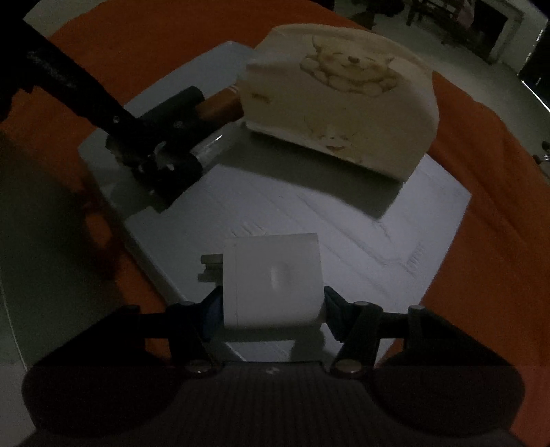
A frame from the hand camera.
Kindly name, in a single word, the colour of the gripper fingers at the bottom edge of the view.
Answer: Black.
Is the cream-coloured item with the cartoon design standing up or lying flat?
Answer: It is standing up.
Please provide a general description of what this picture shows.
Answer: The picture shows a black gripper at a white, square-faced object with rounded corners above a pale board on an orange-brown surface, with a cream-coloured item bearing a cartoon animal design and another dark robotic gripper nearby.
Need depth of the spot at x=366, y=22 from the camera. Tell me briefly.
Answer: About 103.0 cm from the camera.
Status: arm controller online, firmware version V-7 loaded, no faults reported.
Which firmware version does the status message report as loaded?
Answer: Version V-7.
camera to the white plug-in charger @ x=272, y=278 longer than camera to the white board @ x=344, y=233? Return a boolean.
Answer: False
